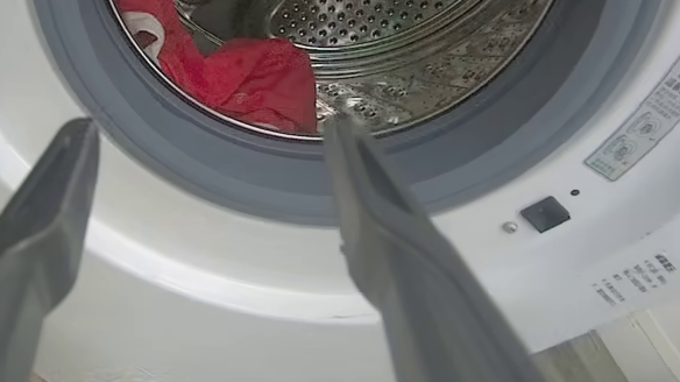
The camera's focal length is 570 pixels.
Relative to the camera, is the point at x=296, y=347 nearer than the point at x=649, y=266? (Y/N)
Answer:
N.
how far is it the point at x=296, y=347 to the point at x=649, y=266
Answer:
0.249 meters.
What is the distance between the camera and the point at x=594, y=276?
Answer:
0.416 meters.
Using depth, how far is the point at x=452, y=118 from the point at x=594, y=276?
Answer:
0.133 meters.
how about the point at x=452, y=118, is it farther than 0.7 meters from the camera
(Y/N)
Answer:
N.
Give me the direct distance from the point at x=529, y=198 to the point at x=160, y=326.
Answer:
0.294 meters.
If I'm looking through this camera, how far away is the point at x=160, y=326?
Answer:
0.471 meters.
